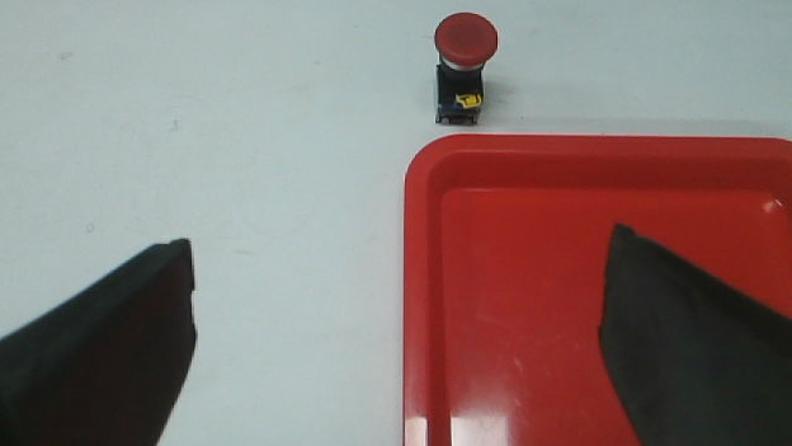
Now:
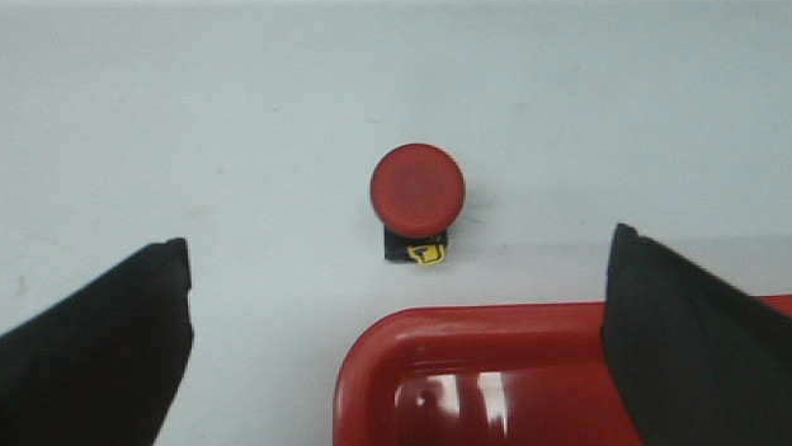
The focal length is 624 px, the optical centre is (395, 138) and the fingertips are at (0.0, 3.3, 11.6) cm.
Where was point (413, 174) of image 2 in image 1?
[464, 28]
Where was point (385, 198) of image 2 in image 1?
[444, 41]
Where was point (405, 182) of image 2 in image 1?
[458, 32]
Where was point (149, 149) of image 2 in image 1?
[264, 48]
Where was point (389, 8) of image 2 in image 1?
out of view
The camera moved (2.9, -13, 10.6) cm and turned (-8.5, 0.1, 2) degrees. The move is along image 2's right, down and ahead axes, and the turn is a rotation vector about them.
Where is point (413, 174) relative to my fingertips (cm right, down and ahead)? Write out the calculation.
Same point in image 1: (464, 28)
Lens distortion: small
Corrected for the turn = (464, 28) rotated by (8.5, -0.1, -2) degrees = (460, -73)
Disparity in y = -73 - 174 = -247 px
Pixels from centre = -73 - 138 = -211 px
Depth = (focal length * move down - pixels from centre * move ahead) / disparity = (624 * (-13) - (-211) * 10.6) / (-247) = (-8112 - (-2236.6)) / (-247) = -5875.4 / (-247) = 23.8 cm
Right of the camera = (x - centre x) * depth / focal length = (413 - 395) * 23.8 / 624 = 0.7 cm
Down from the camera = (y - centre y) * depth / focal length = (174 - 138) * 23.8 / 624 = 1.4 cm
From the fingertips = (right, down, depth) - fingertips = (0.7, 1.4, 23.8) - (0.0, 3.3, 11.6) = (0.7, -1.9, 12.2) cm
Would the fingertips close on that exact spot? no
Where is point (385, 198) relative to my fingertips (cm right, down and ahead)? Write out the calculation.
Same point in image 1: (444, 41)
Lens distortion: small
Corrected for the turn = (444, 41) rotated by (8.5, -0.1, -2) degrees = (439, -58)
Disparity in y = -58 - 198 = -256 px
Pixels from centre = -58 - 138 = -196 px
Depth = (focal length * move down - pixels from centre * move ahead) / disparity = (624 * (-13) - (-196) * 10.6) / (-256) = (-8112 - (-2077.6)) / (-256) = -6034.4 / (-256) = 23.6 cm
Right of the camera = (x - centre x) * depth / focal length = (385 - 395) * 23.6 / 624 = -0.4 cm
Down from the camera = (y - centre y) * depth / focal length = (198 - 138) * 23.6 / 624 = 2.3 cm
From the fingertips = (right, down, depth) - fingertips = (-0.4, 2.3, 23.6) - (0.0, 3.3, 11.6) = (-0.4, -1.0, 12.0) cm
Would the fingertips close on that exact spot? no
